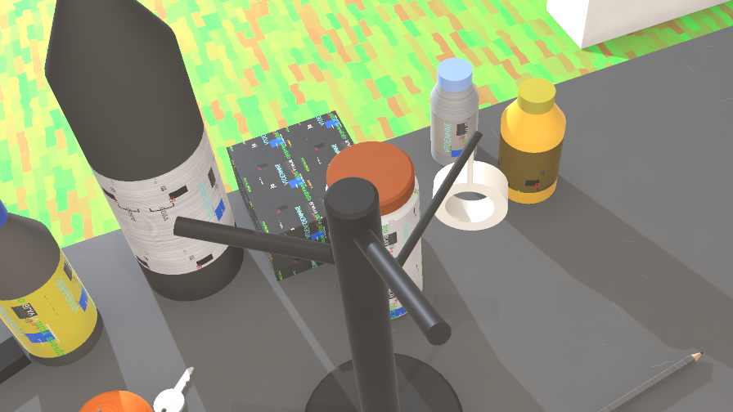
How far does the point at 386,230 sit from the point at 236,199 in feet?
0.772

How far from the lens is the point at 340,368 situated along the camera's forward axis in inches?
24.62

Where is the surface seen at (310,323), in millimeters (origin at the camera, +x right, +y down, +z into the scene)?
(-46, 96, 669)

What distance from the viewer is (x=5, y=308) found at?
594 mm

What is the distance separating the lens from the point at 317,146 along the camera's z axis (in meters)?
0.712

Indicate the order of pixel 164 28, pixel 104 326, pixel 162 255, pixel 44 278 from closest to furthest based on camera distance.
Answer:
1. pixel 164 28
2. pixel 44 278
3. pixel 162 255
4. pixel 104 326

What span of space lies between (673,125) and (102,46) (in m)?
0.533

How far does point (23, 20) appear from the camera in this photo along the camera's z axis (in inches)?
78.18

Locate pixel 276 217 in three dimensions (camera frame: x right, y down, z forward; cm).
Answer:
(-7.4, 1.0, 66.4)

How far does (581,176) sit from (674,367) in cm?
20.2

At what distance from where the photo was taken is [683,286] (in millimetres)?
665

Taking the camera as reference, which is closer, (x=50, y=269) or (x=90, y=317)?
(x=50, y=269)

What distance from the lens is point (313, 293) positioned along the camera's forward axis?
2.257 feet

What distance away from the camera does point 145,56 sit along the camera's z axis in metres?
0.516

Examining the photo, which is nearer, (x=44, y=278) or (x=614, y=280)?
(x=44, y=278)

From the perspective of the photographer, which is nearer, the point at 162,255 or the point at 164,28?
the point at 164,28

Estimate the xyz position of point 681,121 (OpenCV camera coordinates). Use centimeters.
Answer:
(30.2, -8.1, 78.1)

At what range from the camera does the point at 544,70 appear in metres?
1.734

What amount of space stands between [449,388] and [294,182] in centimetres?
21.3

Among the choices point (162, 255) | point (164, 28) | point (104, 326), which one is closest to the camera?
point (164, 28)

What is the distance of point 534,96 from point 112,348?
1.311 feet

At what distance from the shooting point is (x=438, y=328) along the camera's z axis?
0.312 metres

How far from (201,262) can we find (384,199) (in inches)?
7.34
